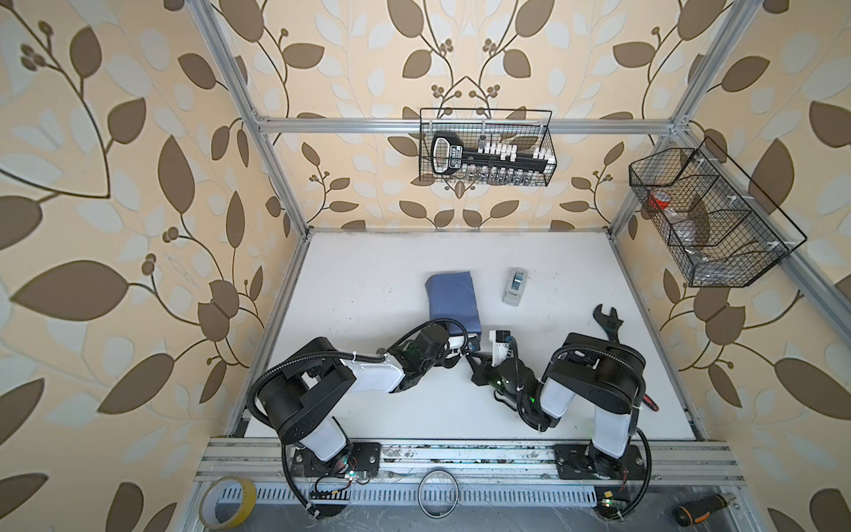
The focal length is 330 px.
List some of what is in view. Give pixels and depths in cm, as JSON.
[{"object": "yellow tape roll", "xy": [249, 502], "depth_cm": 71.2}, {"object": "black socket set holder", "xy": [449, 156], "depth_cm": 85.8}, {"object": "orange handled screwdriver", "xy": [689, 514], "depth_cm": 66.5}, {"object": "grey cable loop", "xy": [455, 504], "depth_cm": 70.2}, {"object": "black adjustable wrench", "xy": [610, 324], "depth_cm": 96.7}]
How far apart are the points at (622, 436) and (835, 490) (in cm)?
36.3
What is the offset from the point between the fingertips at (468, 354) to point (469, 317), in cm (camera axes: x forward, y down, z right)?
3.0, -9.7, 0.7
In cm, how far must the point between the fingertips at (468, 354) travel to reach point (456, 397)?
11.8
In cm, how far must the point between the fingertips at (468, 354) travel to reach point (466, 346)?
14.5
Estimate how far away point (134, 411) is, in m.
0.592
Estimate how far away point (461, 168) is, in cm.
88.8
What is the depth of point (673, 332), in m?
0.967
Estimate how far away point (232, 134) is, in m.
0.860
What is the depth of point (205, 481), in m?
0.733
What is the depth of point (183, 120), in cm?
69.5
